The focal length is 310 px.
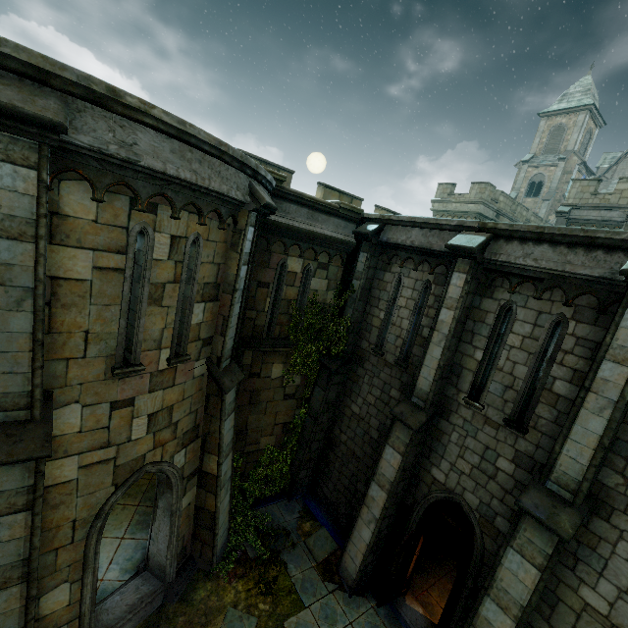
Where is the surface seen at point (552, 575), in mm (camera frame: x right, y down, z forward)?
(4607, 5042, 6055)

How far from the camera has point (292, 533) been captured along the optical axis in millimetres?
10062

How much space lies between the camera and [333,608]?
8273mm

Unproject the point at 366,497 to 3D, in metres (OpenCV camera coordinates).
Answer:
(1.46, 5.13, 8.76)

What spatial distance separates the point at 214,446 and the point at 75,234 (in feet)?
18.7

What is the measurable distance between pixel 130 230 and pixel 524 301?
7819mm

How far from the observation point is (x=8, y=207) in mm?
3818

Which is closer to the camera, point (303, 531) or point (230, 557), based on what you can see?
point (230, 557)

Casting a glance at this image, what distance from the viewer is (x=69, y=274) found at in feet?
15.1

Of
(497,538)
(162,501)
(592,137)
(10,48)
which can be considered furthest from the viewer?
(592,137)

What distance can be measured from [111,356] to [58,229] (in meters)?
2.14

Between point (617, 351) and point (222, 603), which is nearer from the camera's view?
point (617, 351)

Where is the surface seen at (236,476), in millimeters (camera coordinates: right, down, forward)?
(-2505, 5281, 10211)

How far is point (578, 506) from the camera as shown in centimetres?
556

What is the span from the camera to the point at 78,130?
4.02 meters

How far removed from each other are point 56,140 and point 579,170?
51.2 meters

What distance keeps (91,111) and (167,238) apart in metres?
1.95

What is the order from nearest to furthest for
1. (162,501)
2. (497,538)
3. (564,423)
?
(564,423) < (497,538) < (162,501)

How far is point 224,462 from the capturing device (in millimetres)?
8141

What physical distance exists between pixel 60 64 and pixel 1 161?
4.34 feet

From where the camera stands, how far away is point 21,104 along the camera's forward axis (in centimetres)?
342

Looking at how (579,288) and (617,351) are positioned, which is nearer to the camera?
(617,351)

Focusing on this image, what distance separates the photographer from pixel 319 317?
10.4 metres
